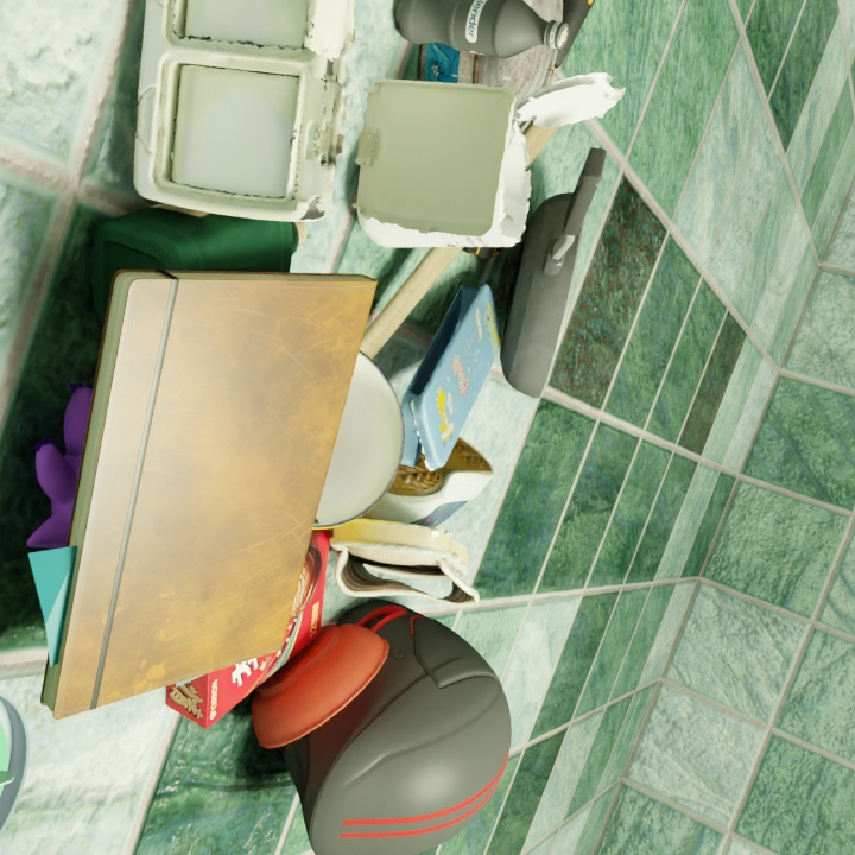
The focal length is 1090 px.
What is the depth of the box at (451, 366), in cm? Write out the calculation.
Edge pixels: (491, 288), (403, 465)
True span across the view ≈ 15.1 cm
Span in pixels = √((491 - 403)² + (465 - 288)²) = 198 px
Depth = focal length · true span / span in pixels = 1090 · 15.1 / 198 = 83.1 cm
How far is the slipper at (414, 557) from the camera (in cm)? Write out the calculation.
Edge pixels: (330, 548), (469, 563)
True span across the view ≈ 10.2 cm
Span in pixels = √((469 - 330)² + (563 - 548)²) = 140 px
Depth = focal length · true span / span in pixels = 1090 · 10.2 / 140 = 79.4 cm
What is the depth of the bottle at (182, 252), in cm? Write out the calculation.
Edge pixels: (89, 278), (299, 228)
True span across the view ≈ 11.4 cm
Span in pixels = √((299 - 89)² + (278 - 228)²) = 216 px
Depth = focal length · true span / span in pixels = 1090 · 11.4 / 216 = 57.5 cm
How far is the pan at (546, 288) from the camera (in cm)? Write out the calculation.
Edge pixels: (590, 150), (527, 395)
True span across the view ≈ 19.8 cm
Span in pixels = √((590 - 527)² + (395 - 150)²) = 253 px
Depth = focal length · true span / span in pixels = 1090 · 19.8 / 253 = 85.3 cm
